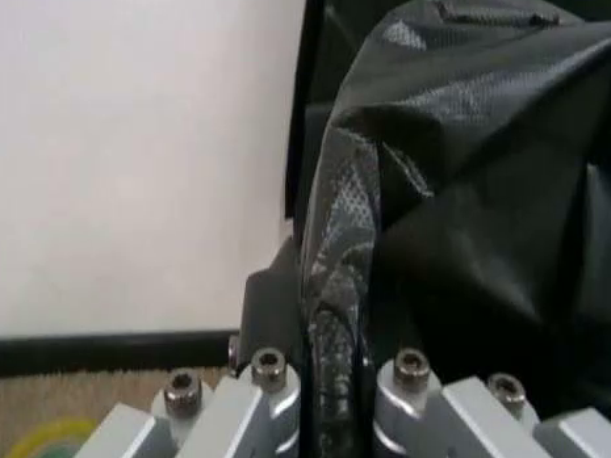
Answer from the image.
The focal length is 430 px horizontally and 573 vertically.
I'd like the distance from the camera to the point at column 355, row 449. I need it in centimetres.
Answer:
9.2 cm
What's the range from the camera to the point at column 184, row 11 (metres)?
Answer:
0.359 m
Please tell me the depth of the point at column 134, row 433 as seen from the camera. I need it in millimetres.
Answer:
73 mm
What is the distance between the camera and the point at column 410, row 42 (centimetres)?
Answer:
12.4 cm
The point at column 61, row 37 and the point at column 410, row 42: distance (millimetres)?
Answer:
328 mm
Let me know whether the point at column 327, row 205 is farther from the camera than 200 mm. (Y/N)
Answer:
N
